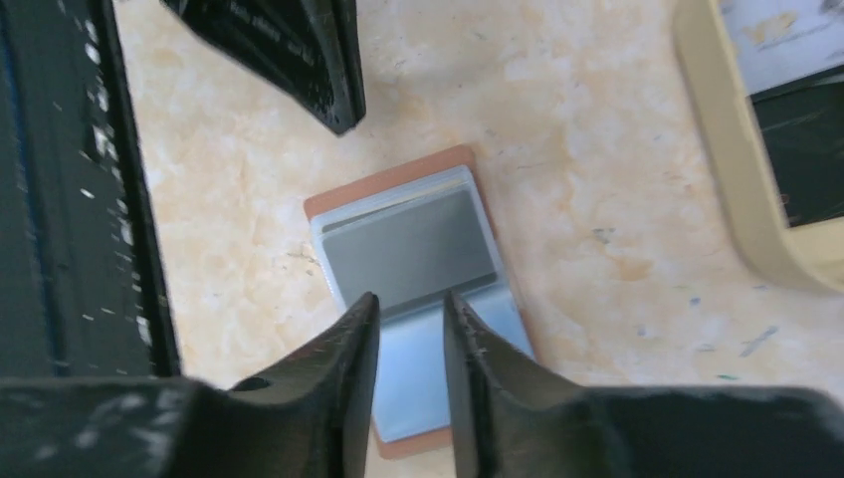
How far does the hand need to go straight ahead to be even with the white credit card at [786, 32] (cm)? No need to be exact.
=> 15 cm
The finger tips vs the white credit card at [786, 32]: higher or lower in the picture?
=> lower
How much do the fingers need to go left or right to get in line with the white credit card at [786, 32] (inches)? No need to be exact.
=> right by 8 in
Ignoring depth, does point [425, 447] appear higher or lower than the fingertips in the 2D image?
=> lower
